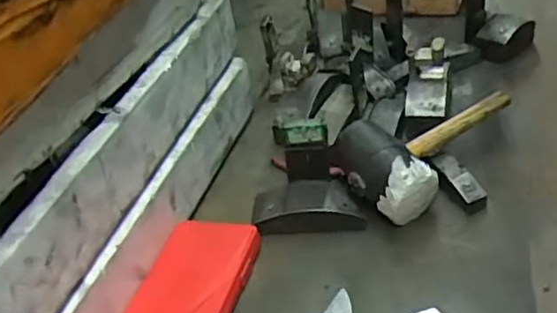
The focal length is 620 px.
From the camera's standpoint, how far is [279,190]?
72.7 cm

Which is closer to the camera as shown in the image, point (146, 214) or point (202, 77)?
point (146, 214)

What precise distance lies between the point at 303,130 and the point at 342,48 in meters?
0.40

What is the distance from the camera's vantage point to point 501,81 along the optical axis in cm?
90.8

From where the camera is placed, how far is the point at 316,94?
864 mm

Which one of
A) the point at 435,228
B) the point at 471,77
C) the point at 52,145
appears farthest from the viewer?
the point at 471,77

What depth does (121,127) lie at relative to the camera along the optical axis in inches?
23.28

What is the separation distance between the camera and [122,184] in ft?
1.98

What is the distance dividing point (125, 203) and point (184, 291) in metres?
0.11

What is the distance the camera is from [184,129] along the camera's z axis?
0.74 meters

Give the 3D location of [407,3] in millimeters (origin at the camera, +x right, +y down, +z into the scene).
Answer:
(234, -277, 1112)

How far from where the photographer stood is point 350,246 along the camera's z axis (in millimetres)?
687

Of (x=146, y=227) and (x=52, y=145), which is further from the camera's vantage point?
(x=146, y=227)

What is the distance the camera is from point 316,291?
0.65 metres

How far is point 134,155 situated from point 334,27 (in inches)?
21.45

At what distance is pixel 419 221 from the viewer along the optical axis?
689 millimetres

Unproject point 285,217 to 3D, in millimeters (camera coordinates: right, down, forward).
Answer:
(8, 68, 693)

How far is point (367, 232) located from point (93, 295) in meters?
0.30

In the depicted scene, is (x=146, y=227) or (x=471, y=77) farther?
(x=471, y=77)

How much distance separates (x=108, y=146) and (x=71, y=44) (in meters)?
0.11

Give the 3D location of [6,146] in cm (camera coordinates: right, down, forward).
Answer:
(-21.9, -0.8, 51.1)

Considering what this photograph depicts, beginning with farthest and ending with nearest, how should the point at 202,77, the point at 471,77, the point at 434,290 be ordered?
the point at 471,77, the point at 202,77, the point at 434,290

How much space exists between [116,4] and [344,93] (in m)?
0.40
